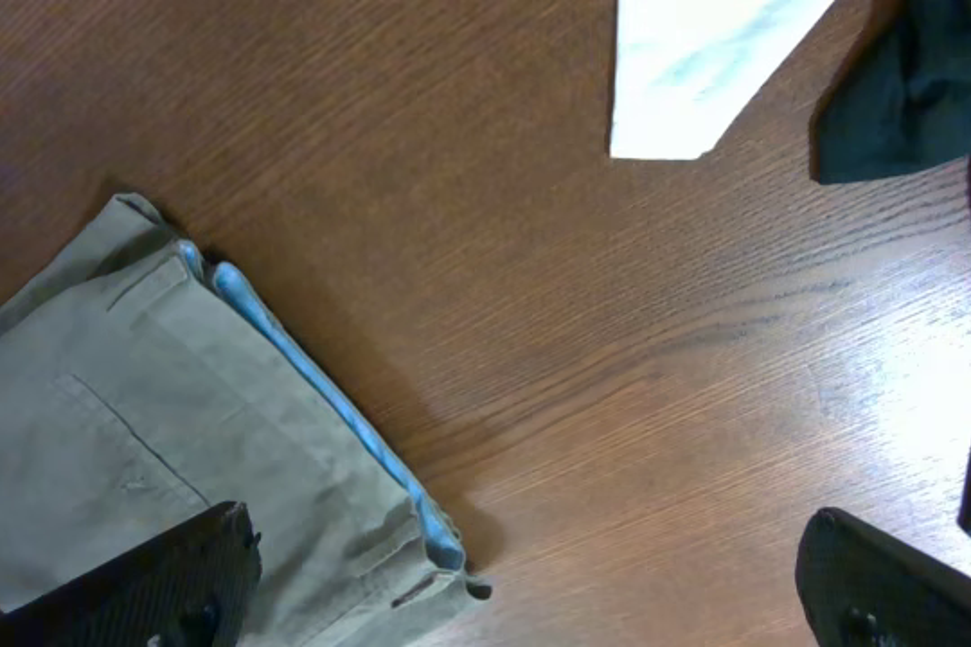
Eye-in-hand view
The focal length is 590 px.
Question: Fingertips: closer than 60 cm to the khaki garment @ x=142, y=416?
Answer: Yes.

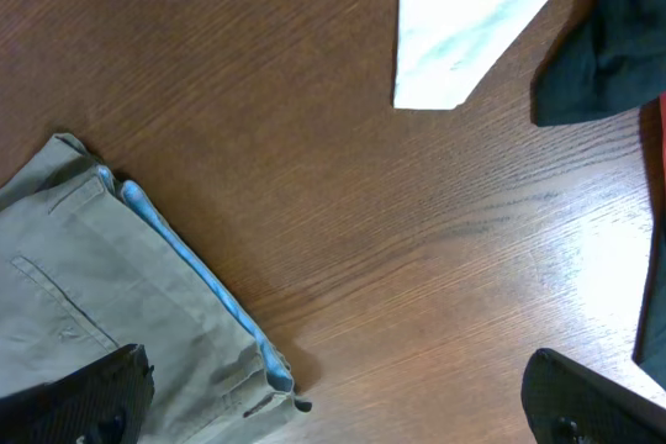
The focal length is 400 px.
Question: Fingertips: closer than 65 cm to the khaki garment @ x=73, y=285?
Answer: Yes.

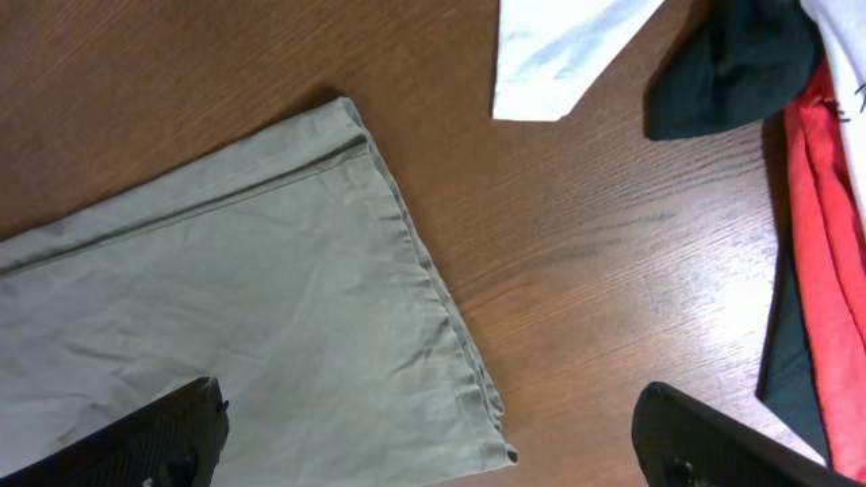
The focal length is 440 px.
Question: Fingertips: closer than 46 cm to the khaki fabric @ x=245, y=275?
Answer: Yes.

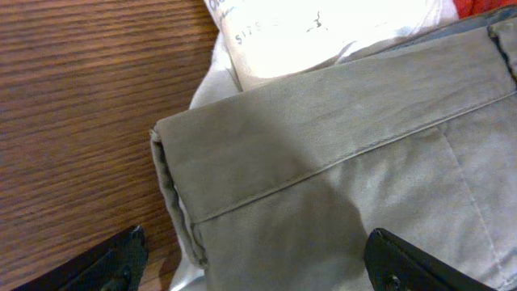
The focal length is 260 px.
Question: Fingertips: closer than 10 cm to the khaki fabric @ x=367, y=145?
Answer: Yes.

